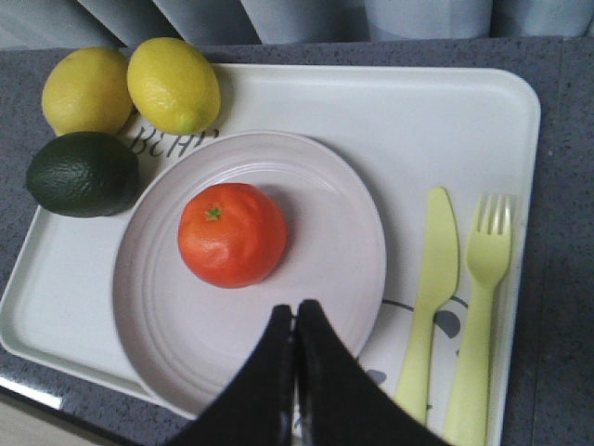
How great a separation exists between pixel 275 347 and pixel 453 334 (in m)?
0.211

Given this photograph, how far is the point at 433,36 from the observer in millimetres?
340

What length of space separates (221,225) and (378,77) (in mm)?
161

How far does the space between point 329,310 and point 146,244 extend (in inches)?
5.76

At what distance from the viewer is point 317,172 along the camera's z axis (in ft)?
1.097

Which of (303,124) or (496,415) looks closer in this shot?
(496,415)

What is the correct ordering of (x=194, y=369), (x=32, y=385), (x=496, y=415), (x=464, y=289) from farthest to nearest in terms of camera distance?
(x=32, y=385) > (x=194, y=369) > (x=464, y=289) > (x=496, y=415)

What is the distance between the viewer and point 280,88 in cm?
36.7

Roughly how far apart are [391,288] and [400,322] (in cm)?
2.2

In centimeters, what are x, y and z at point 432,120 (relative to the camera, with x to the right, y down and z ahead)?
(9.6, -6.4, 32.0)

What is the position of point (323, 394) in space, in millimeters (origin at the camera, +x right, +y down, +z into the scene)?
(5, 29, 74)

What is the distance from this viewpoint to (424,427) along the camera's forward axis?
64mm

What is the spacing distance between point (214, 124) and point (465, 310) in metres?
0.235

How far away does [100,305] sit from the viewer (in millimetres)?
353

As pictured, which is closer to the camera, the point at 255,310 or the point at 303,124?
the point at 255,310

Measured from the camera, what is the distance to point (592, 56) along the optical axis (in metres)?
0.304

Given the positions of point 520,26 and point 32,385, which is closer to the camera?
point 520,26

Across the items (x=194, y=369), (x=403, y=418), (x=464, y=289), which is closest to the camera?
(x=403, y=418)

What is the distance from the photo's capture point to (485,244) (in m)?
0.278

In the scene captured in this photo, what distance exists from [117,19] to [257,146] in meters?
0.192

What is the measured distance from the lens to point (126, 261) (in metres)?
0.335

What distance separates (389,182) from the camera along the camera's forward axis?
316 mm

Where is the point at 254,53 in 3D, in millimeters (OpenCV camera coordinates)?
(-33, -135, 389)
